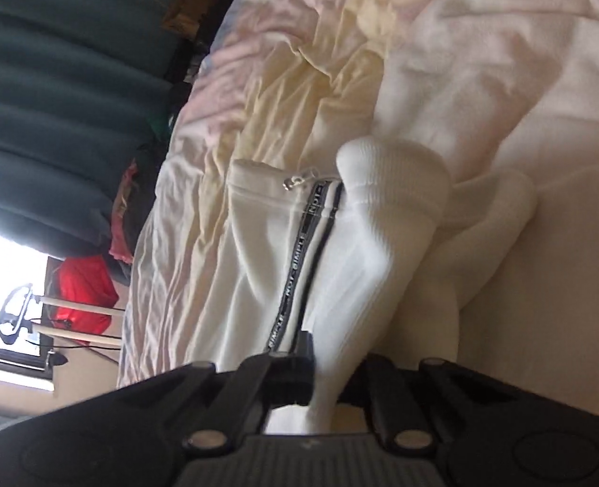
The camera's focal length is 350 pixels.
(1) Could you estimate how far the jacket at (x=258, y=244) is from the camera? A rough figure will do.
Solution: 9 inches
(2) Which of these two is further from the camera: the surface at (x=84, y=273), the surface at (x=540, y=58)?
Solution: The surface at (x=84, y=273)
(3) Can you tell how far the surface at (x=35, y=155) is from the camera? A rough figure will do.
Solution: 51 inches
(4) how far the surface at (x=540, y=58) from the jacket at (x=258, y=244)
A rough figure will do.
Solution: 8 inches
(5) Report the depth value at the surface at (x=319, y=7). A rough figure will do.
Solution: 14 inches
